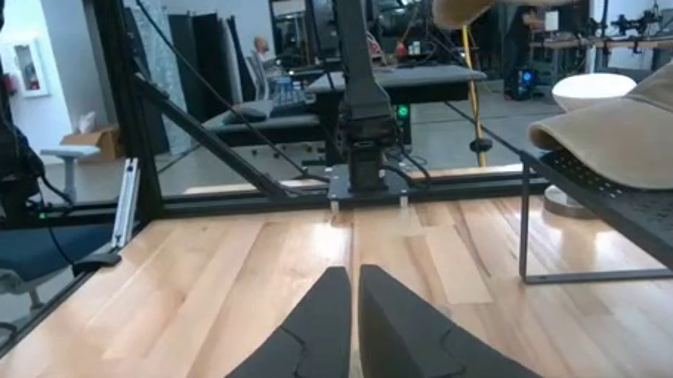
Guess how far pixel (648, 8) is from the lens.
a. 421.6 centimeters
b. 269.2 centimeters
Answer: a
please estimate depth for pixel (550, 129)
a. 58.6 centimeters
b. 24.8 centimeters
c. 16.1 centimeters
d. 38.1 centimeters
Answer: d
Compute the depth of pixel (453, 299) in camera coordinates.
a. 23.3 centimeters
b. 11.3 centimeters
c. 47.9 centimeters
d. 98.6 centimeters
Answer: c
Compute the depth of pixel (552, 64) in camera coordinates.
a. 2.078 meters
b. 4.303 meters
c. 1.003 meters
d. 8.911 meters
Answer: b
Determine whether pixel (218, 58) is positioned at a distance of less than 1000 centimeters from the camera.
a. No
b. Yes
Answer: b
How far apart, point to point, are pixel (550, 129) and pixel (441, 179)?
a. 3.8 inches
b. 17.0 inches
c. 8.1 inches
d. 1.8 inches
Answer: b
